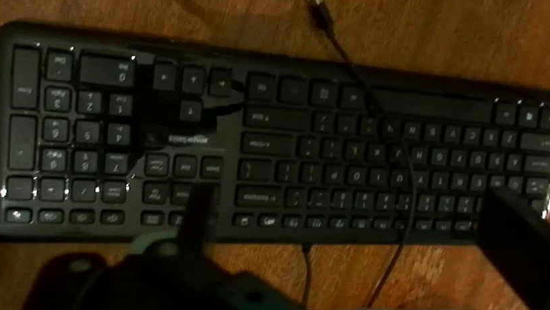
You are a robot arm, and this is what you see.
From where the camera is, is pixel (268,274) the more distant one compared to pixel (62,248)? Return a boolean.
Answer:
True
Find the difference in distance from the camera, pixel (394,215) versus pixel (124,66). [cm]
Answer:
9.1 cm.
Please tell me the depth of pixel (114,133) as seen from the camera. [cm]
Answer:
31.2 cm.
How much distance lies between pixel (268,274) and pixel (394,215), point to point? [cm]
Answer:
11.2 cm.
